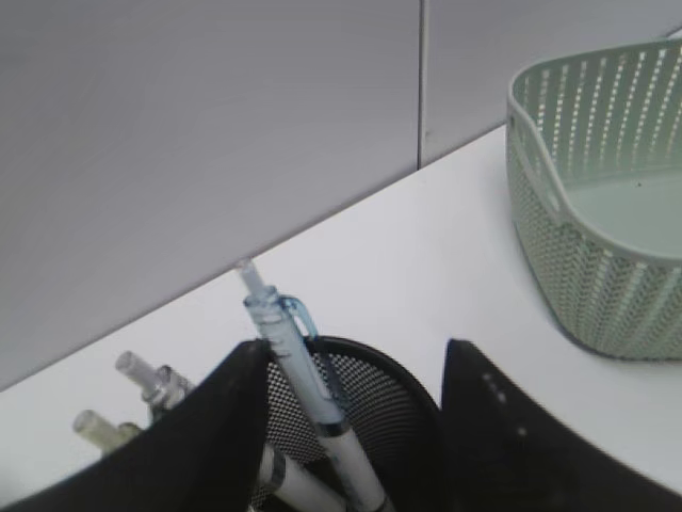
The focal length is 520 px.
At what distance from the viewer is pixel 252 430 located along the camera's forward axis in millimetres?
103

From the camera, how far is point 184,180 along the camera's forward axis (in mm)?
276

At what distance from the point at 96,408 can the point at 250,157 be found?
15.1 cm

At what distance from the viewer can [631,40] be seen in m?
0.447

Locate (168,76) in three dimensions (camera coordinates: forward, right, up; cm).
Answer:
(24.0, -7.9, 7.3)

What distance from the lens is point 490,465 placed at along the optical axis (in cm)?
8.6

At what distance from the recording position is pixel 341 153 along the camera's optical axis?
32.9 cm

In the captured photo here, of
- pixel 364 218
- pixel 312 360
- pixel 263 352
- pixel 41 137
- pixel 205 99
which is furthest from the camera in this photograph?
pixel 364 218

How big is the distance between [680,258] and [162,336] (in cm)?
24.6

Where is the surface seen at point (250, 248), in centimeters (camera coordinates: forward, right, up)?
(32.9, -5.7, -0.7)

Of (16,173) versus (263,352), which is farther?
(16,173)

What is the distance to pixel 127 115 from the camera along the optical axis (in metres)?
0.240

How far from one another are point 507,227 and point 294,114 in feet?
0.476

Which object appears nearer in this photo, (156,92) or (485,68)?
(156,92)

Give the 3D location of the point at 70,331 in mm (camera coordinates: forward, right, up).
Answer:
(288, -147, -51)

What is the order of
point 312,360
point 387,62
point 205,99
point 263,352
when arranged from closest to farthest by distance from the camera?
point 263,352
point 312,360
point 205,99
point 387,62

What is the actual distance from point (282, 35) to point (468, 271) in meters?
0.162

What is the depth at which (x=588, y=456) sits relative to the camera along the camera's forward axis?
0.243ft

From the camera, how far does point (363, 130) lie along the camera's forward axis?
32.9 centimetres

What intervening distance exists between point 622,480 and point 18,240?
0.847 ft

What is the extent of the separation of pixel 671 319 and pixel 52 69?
270 millimetres

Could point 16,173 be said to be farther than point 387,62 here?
No

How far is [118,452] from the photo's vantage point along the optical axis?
2.92 inches
